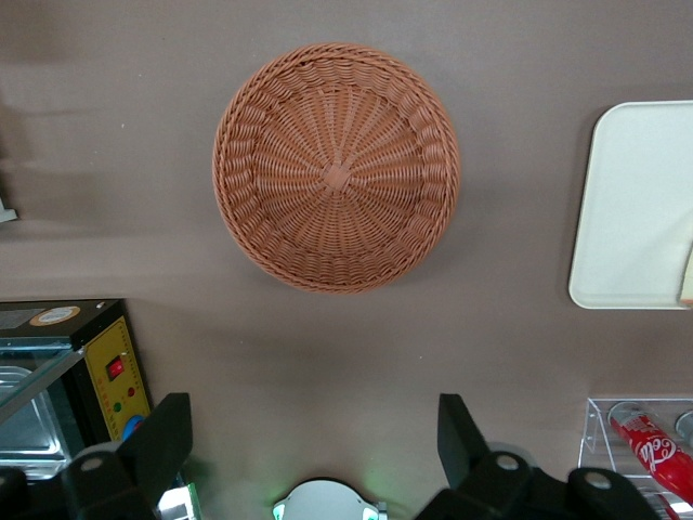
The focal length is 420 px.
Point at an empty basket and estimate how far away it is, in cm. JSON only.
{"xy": [337, 167], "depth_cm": 53.6}
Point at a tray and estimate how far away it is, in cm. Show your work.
Pixel: (639, 207)
Edges: (630, 103), (630, 309)
Span in the image = 309 - 103 = 206 px
Physical span ≈ 27.0 cm
Distance from the camera = focal length * physical span / span in the image = 420 * 27.0 / 206 = 55.0 cm
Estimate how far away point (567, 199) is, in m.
0.535
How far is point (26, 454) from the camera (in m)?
0.619
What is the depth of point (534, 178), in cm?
52.9
